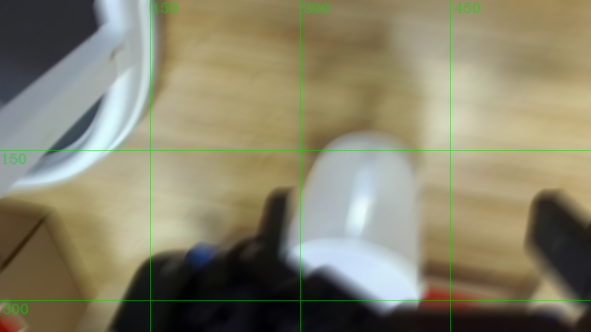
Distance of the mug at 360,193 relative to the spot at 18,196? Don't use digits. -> Thirty-two centimetres
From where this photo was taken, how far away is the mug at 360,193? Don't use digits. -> Twenty-two centimetres
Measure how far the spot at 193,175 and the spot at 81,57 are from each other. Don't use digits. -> Fourteen centimetres
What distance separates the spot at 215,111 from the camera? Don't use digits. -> Twenty-eight centimetres
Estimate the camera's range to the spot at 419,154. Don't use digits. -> Twenty-seven centimetres
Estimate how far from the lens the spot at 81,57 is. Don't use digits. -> Twenty centimetres
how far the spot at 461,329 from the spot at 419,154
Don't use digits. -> Nineteen centimetres
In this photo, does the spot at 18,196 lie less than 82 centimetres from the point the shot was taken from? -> Yes
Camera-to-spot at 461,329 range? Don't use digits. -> Nine centimetres
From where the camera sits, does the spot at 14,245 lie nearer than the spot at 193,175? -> No
